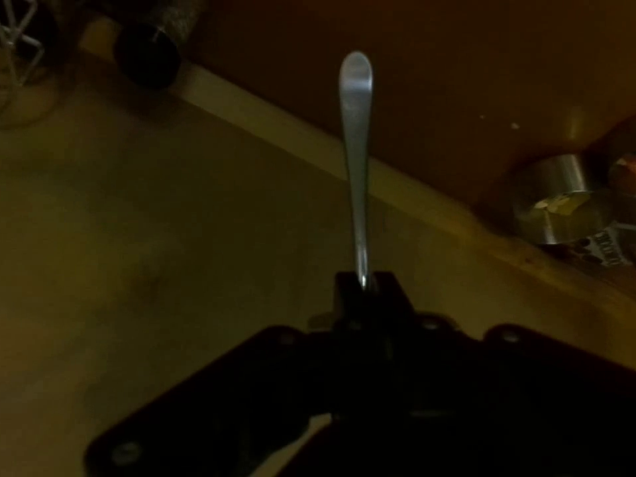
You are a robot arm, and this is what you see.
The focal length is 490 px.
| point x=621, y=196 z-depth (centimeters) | 44.8 |
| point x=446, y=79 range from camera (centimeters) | 40.6 |
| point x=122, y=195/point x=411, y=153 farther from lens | point x=411, y=153 |
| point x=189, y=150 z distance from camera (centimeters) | 39.5 |
